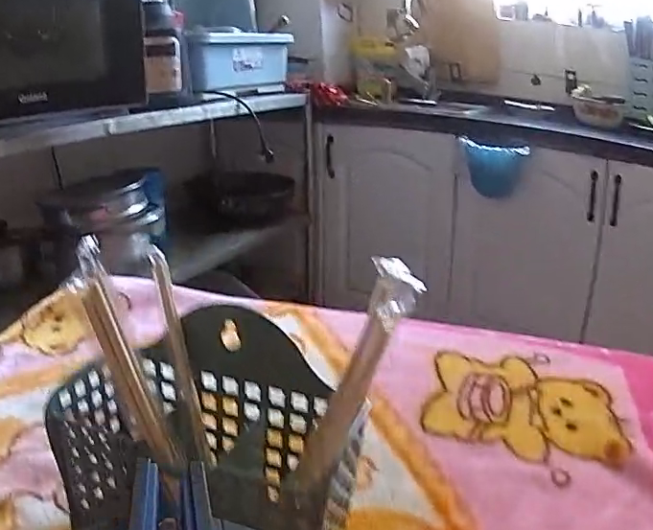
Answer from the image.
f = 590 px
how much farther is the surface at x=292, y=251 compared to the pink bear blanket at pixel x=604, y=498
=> Looks like 1.4 m.
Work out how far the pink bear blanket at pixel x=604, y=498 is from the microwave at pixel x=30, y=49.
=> It comes to 1.0 m.
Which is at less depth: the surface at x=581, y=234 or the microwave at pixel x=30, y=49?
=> The microwave at pixel x=30, y=49, by the look of it.
